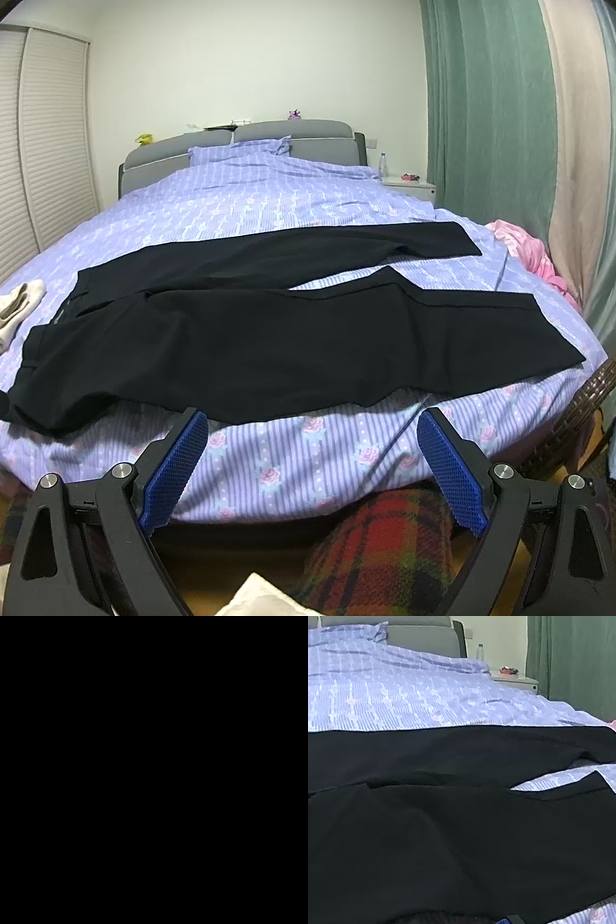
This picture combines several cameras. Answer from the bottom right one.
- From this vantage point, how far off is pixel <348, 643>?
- Roughly 64.4 inches.
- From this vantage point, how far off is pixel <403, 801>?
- Roughly 15.1 inches.
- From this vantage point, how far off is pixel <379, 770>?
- Roughly 19.0 inches.
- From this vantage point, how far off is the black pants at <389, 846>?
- Roughly 12.6 inches.
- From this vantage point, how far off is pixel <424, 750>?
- Roughly 22.7 inches.
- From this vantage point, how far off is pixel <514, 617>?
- Roughly 95.7 inches.
